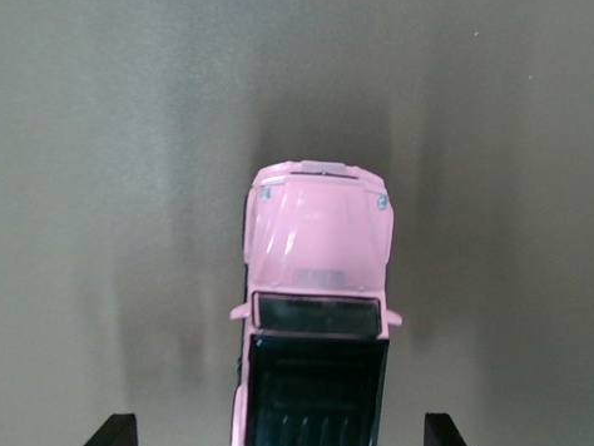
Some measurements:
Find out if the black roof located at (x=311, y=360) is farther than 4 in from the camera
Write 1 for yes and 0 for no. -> 1
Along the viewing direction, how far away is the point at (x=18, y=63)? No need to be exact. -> 7 in
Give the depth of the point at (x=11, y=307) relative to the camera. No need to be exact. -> 7 in
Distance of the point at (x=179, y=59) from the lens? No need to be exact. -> 7 in
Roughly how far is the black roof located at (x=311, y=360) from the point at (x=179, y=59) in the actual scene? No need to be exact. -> 5 in
